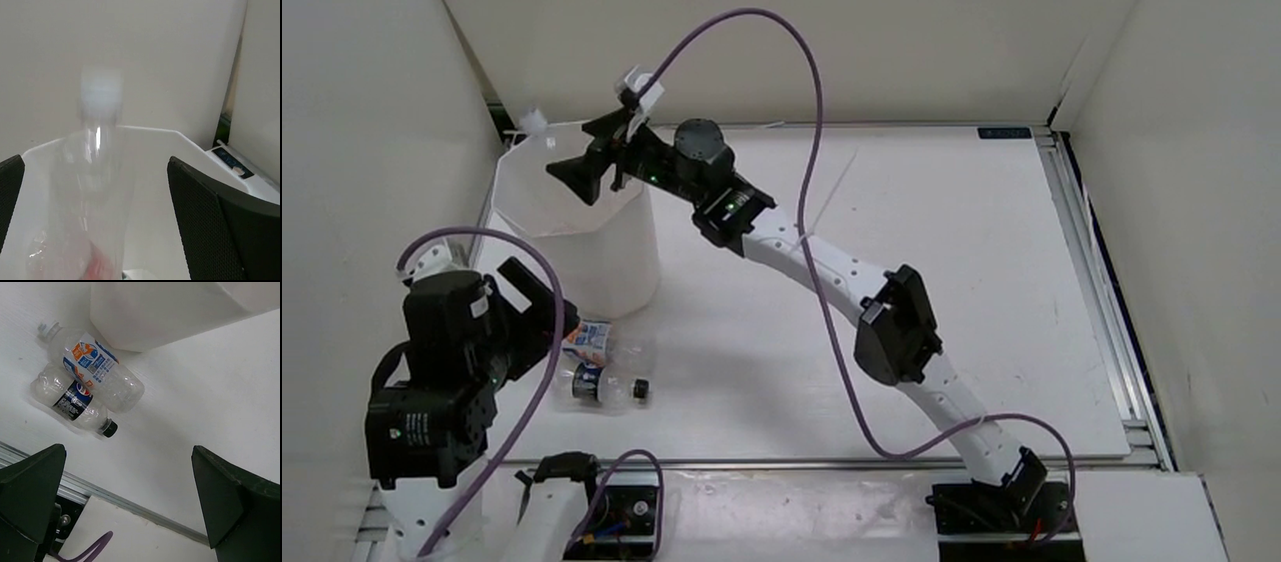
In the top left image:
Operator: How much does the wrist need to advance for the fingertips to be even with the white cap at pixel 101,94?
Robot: 284 mm
